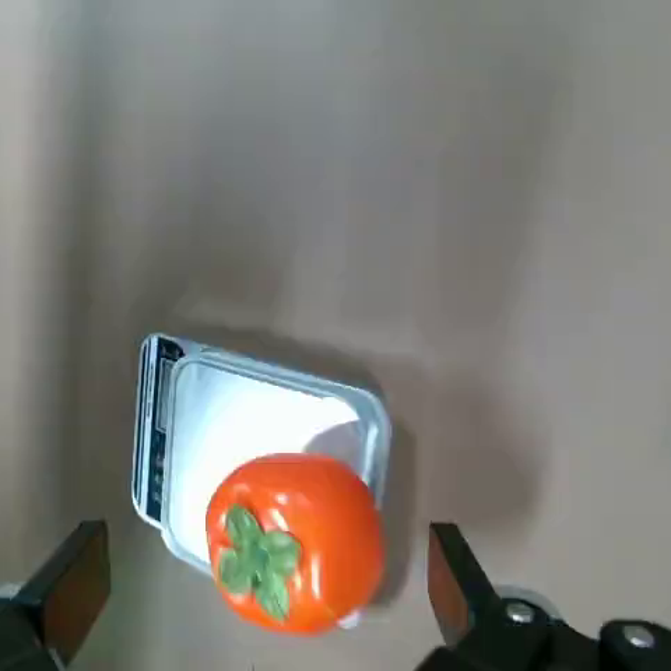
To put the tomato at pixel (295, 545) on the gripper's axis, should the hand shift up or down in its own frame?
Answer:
down
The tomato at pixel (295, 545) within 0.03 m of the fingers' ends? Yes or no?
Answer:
no
